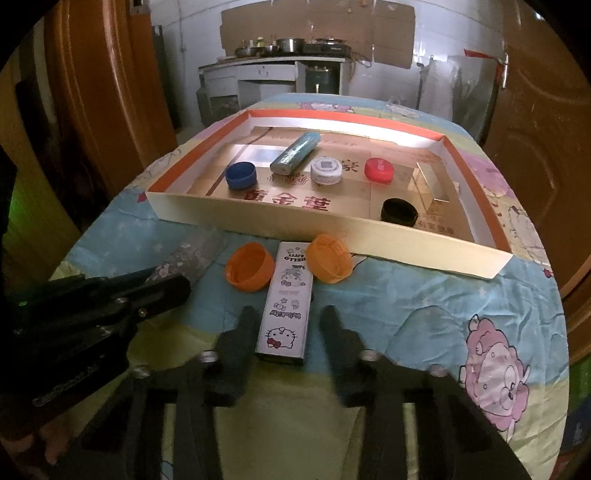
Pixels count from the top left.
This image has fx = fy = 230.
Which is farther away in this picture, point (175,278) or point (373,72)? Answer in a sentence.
Between point (175,278) and point (373,72), the one lying at greater depth is point (373,72).
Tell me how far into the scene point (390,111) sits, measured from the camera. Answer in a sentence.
Point (390,111) sits 43.0 cm from the camera.
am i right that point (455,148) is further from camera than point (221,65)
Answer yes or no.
No
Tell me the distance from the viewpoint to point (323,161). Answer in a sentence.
Point (323,161) sits 20.9 cm from the camera.
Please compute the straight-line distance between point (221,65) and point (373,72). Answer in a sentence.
Between point (221,65) and point (373,72), the distance is 124.5 cm.
